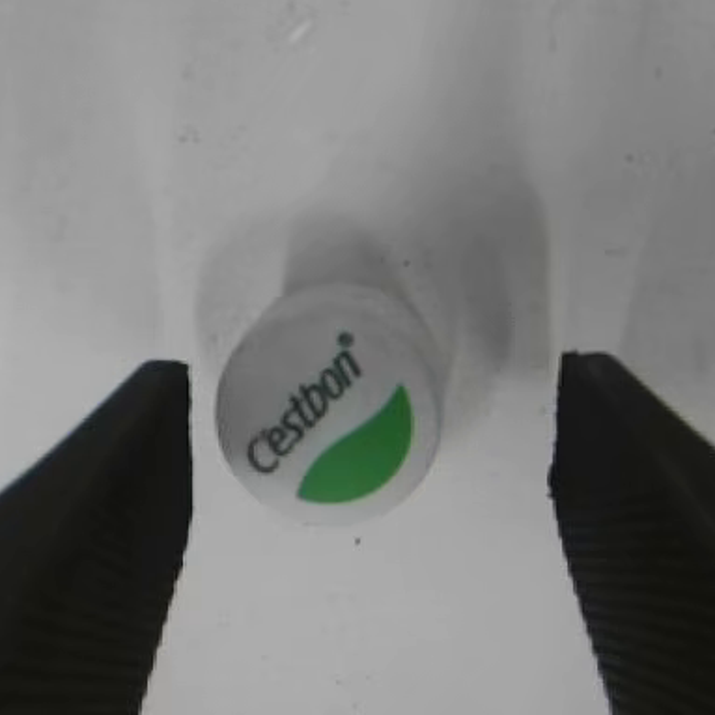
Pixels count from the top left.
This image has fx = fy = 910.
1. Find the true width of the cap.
3.2 cm
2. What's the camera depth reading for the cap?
11.9 cm
